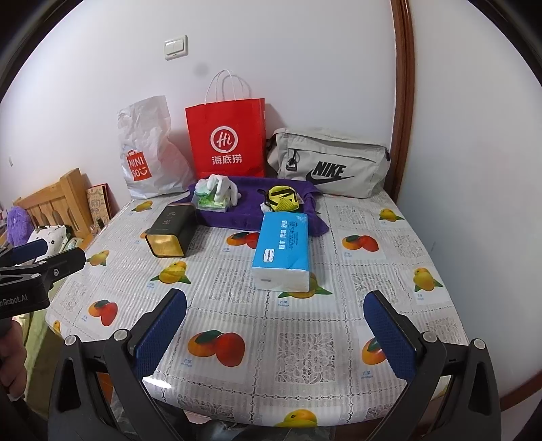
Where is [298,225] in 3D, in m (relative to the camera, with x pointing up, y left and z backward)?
(0.010, -0.042, -0.383)

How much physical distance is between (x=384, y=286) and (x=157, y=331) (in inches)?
14.33

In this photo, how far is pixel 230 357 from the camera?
9.55 inches

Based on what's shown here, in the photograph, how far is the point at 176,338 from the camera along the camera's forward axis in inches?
10.24

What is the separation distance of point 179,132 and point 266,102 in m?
0.34

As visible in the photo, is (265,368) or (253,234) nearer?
(265,368)

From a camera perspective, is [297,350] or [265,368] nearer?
[265,368]

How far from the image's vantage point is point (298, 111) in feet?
2.06

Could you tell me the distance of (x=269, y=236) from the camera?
36.2 cm

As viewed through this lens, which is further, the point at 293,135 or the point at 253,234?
the point at 293,135

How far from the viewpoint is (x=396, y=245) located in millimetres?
419

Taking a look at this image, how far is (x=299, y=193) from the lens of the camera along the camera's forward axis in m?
0.59

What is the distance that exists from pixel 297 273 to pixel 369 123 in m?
0.65

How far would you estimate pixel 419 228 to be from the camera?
60.1 cm

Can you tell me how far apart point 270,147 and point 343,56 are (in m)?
0.43

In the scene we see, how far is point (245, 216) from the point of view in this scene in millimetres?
456

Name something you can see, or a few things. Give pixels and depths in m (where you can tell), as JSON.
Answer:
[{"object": "purple towel", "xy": [251, 207], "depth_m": 0.545}, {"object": "black tea tin", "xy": [171, 232], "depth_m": 0.368}, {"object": "yellow mesh pouch", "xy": [283, 200]}, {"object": "grey Nike bag", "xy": [329, 163], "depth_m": 0.557}, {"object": "blue tissue pack", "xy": [283, 251], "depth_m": 0.329}, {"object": "white Miniso bag", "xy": [146, 153], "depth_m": 0.501}]

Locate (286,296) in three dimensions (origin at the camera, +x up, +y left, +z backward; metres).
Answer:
(-0.107, -0.018, -0.328)
